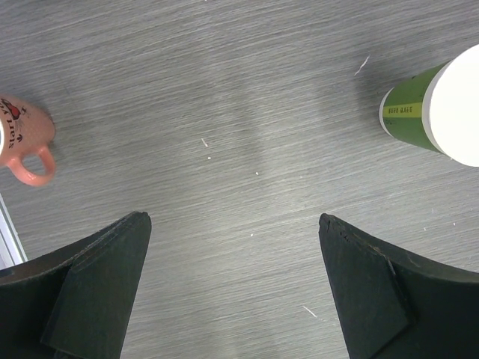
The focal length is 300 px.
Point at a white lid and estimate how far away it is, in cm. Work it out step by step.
Location: (454, 97)
Endpoints: (453, 60), (453, 158)
Span in the image = 158 - 60 = 98 px
True span ≈ 7.0 cm
Distance from the camera = focal length * true span / span in the image = 300 * 7.0 / 98 = 21.4 cm
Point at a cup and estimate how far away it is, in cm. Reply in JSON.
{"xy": [27, 129], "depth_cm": 26.2}
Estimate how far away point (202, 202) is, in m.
0.34
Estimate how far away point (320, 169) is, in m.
0.33
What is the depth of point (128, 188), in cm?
33.1
